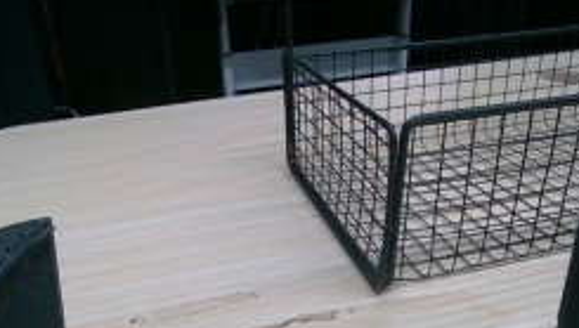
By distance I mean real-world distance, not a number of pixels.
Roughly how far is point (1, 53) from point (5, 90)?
0.329 ft

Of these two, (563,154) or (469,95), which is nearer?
(563,154)

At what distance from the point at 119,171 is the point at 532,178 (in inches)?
10.83

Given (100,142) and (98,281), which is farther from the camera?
(100,142)

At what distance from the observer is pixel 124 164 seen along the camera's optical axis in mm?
376

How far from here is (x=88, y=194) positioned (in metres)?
0.332

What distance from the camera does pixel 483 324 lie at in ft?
0.678

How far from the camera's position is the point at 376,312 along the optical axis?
21.5 cm

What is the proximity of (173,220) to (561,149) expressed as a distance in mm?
265

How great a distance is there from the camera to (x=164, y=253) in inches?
10.37

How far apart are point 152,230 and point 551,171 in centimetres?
24.8

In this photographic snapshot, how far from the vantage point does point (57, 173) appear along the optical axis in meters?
0.366

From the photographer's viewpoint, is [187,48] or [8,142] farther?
[187,48]

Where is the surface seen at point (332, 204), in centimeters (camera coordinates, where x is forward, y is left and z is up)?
(30.5, -2.5, -2.4)

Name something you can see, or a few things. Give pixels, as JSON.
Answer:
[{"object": "basket", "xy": [497, 154]}]

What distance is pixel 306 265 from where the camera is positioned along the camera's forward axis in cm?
24.9

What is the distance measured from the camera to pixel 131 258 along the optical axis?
10.30 inches

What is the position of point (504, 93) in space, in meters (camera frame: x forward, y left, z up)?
(0.447, -0.181, 0.059)
